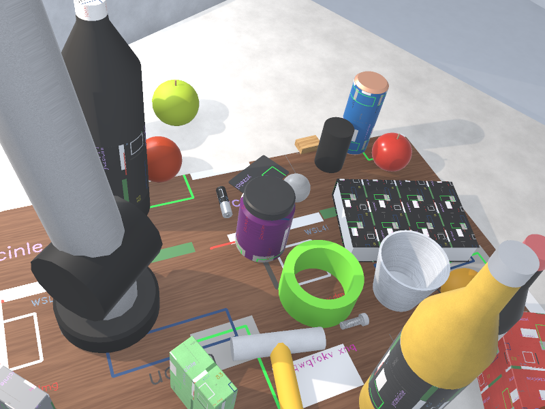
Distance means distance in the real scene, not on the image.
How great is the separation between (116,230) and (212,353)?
200 millimetres

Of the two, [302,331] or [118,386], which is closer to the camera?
[118,386]

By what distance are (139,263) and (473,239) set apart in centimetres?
46.2

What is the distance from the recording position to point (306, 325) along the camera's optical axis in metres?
0.66

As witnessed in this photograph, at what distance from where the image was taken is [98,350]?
58.9cm

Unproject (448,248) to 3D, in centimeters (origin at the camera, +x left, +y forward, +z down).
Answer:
(-24.4, 72.7, 6.1)

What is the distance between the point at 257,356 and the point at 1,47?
41.1cm

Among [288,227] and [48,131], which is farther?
[288,227]

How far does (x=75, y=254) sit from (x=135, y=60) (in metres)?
0.21

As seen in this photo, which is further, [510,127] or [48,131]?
[510,127]

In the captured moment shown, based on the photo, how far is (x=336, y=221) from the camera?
77.4 centimetres

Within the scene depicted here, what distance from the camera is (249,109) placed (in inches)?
35.98

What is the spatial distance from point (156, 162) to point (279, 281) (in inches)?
9.33

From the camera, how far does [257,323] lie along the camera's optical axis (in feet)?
2.13

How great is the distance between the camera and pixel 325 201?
0.80 meters

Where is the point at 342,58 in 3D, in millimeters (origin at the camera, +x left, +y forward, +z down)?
(-140, 1056, -294)

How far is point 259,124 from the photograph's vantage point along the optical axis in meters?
0.89

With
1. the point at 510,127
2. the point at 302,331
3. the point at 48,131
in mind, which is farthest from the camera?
the point at 510,127

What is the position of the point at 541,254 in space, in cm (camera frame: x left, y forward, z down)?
(-24.4, 47.5, 4.5)

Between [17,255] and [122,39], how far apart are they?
31.3 centimetres

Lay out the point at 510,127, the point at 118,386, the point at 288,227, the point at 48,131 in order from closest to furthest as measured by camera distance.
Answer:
the point at 48,131
the point at 118,386
the point at 288,227
the point at 510,127

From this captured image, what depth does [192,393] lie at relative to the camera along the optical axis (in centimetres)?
52.4

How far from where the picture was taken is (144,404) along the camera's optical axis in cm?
56.8
